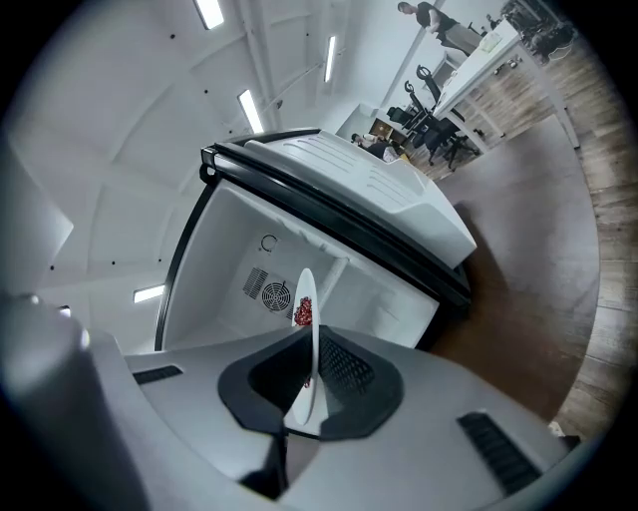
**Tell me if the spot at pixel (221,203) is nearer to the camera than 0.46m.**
yes

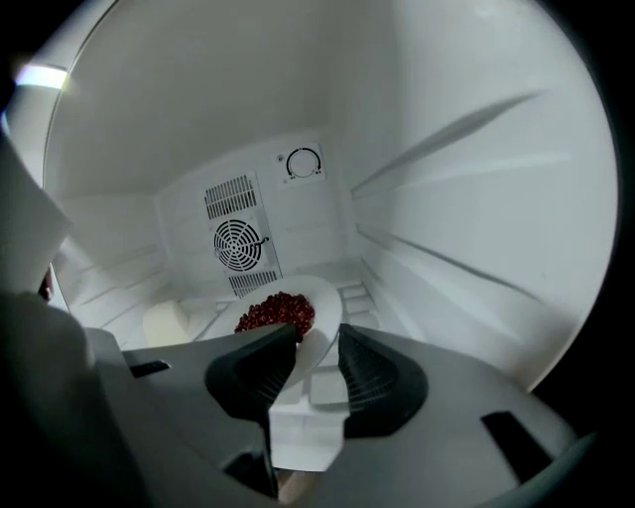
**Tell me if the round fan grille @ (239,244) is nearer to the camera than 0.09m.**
no

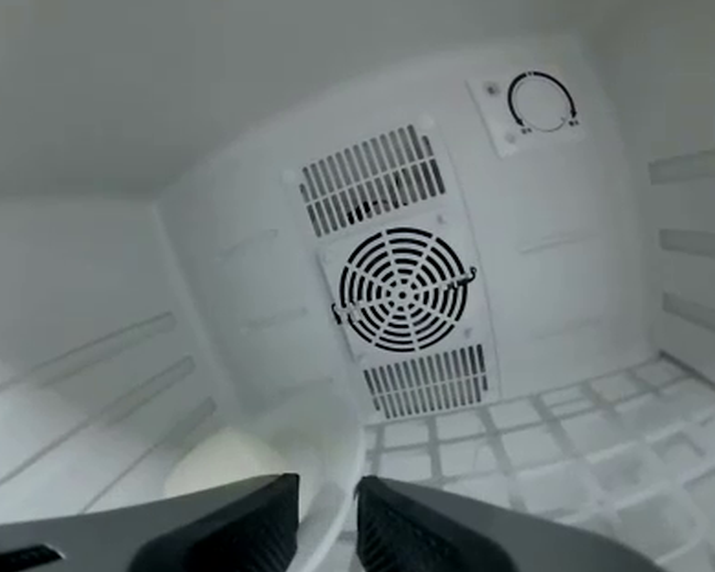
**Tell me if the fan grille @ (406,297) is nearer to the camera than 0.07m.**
no

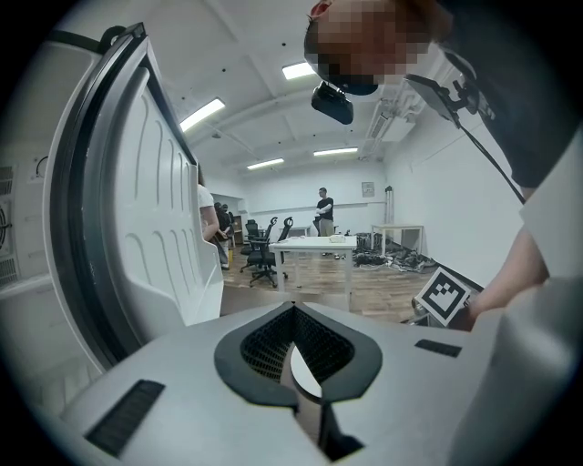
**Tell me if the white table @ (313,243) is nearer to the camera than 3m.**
yes

